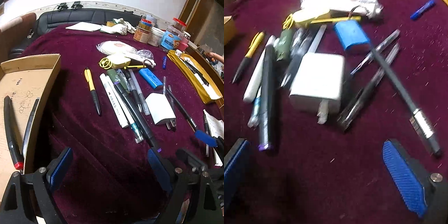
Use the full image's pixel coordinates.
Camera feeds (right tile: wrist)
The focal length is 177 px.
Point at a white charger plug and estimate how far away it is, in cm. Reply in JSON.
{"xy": [318, 81], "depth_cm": 16.6}
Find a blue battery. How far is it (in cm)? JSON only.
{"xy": [351, 35], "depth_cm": 22.6}
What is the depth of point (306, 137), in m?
0.16
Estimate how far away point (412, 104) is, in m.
0.15
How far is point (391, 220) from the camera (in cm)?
9.7
